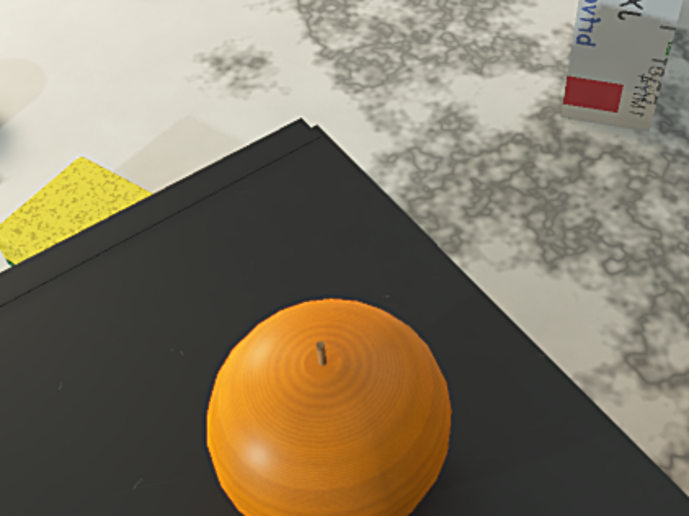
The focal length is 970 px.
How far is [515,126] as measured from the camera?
66.9 centimetres

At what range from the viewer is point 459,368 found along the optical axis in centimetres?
38.2

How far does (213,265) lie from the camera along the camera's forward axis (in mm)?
420

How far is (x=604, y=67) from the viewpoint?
624 mm

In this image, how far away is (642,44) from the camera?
0.601m

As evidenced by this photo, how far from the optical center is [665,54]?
23.67 inches

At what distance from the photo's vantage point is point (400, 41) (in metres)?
0.729

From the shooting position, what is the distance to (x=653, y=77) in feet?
2.030

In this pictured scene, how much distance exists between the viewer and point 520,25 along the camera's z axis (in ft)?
2.407
